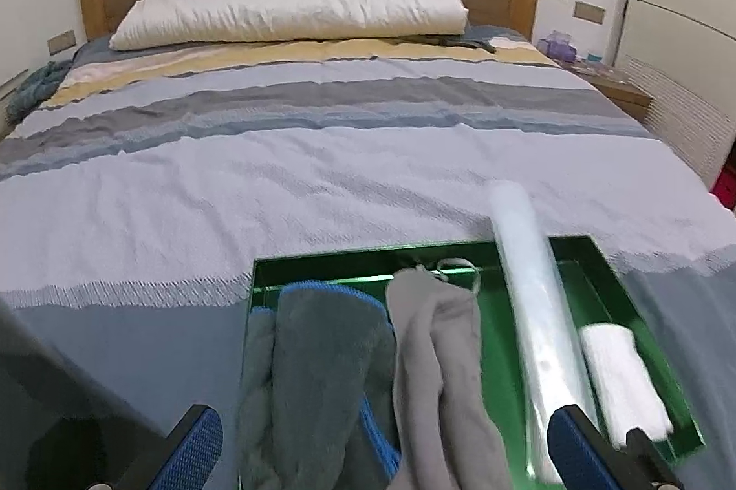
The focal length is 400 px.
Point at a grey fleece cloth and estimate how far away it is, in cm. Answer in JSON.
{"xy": [315, 478], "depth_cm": 19.2}
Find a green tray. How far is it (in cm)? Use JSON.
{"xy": [595, 294], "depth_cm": 34.0}
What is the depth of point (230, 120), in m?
0.568
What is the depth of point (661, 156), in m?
0.582
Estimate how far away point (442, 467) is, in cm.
19.5
